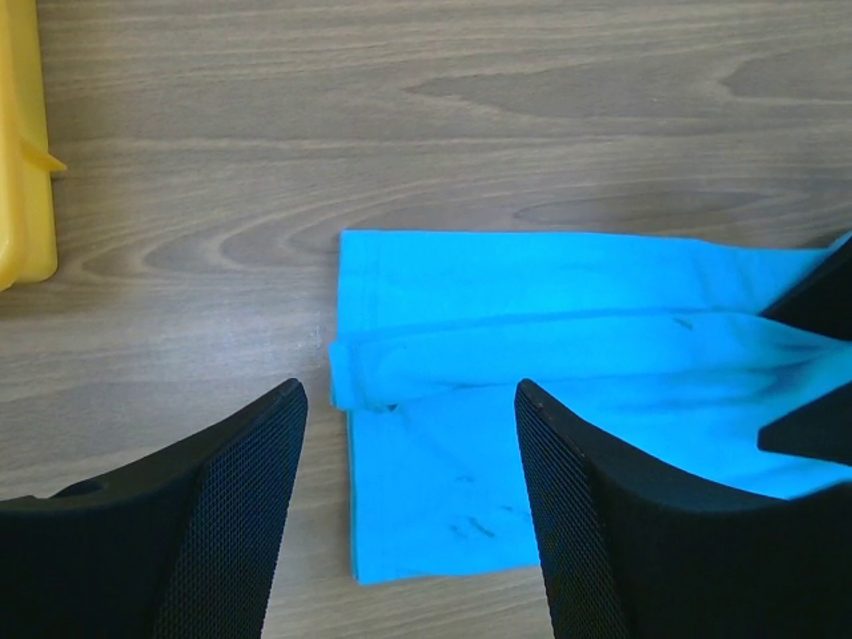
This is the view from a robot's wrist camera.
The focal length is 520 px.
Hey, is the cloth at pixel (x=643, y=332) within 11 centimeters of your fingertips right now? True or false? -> False
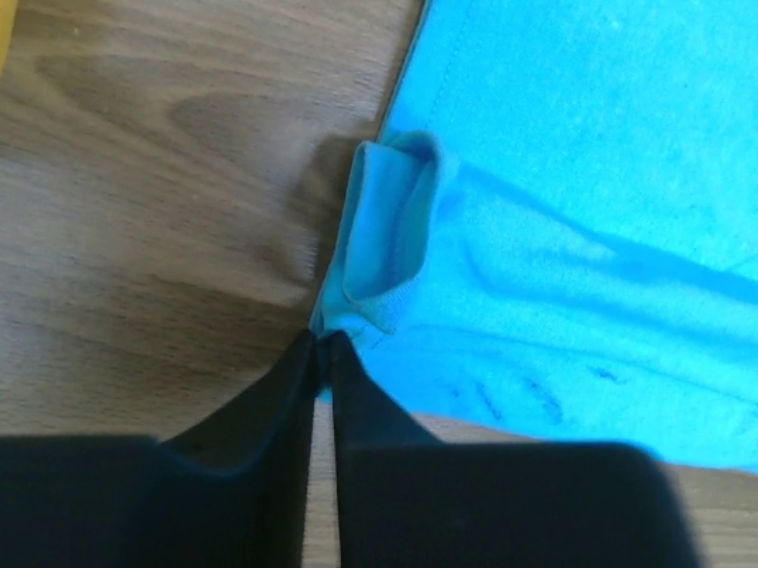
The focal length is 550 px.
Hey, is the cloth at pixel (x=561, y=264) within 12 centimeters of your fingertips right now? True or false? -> True
